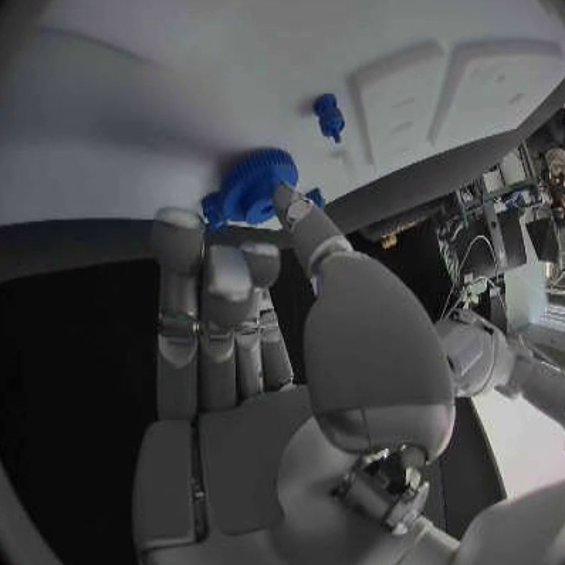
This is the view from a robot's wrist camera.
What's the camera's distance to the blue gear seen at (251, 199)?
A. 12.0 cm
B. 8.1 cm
A.
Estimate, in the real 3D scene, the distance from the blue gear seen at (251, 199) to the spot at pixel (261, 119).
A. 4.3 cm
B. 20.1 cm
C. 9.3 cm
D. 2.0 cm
A.
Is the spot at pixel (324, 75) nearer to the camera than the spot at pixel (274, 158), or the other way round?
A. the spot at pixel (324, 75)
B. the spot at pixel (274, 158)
A.
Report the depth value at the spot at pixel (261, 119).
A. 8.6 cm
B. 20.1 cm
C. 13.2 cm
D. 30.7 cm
A.
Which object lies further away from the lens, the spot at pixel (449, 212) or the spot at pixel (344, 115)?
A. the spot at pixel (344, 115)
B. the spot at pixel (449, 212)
B.
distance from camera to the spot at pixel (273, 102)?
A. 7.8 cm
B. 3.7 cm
A.
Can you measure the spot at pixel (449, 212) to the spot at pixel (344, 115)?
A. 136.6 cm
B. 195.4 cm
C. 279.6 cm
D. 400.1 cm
A.
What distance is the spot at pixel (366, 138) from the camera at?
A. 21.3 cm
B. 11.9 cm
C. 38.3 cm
B.
